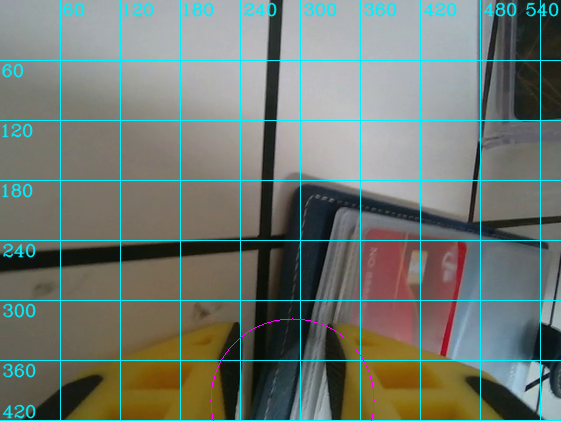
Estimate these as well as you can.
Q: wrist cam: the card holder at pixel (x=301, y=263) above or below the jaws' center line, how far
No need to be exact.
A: Up by 2 cm.
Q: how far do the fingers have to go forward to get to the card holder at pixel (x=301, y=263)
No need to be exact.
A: 1 cm.
